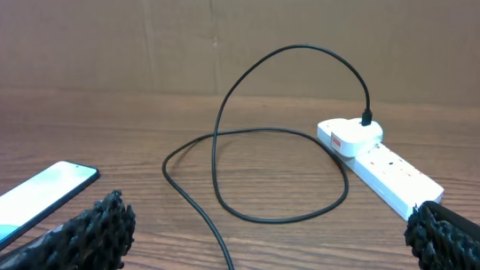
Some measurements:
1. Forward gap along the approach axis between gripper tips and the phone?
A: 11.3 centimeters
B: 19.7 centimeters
B
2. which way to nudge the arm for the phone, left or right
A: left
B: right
A
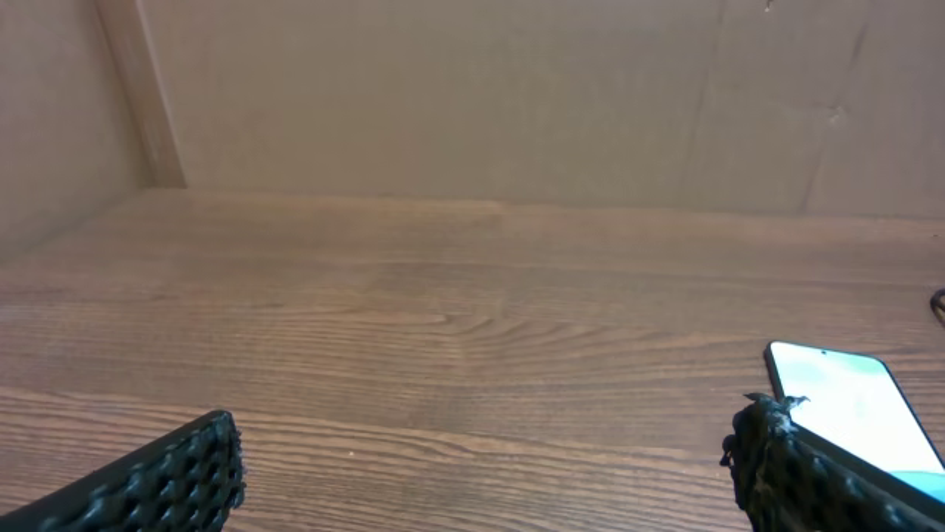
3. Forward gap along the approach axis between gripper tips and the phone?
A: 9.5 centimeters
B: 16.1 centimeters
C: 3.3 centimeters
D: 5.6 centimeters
B
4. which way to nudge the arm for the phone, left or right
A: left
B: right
B
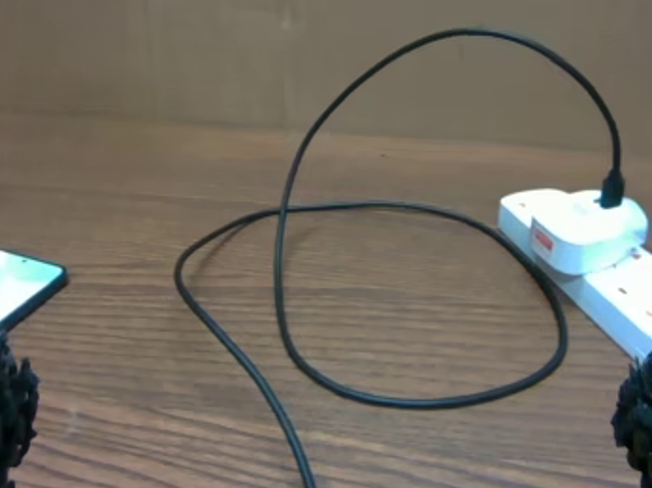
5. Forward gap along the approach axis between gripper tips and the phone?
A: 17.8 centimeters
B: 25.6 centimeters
B
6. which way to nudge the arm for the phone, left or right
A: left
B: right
A
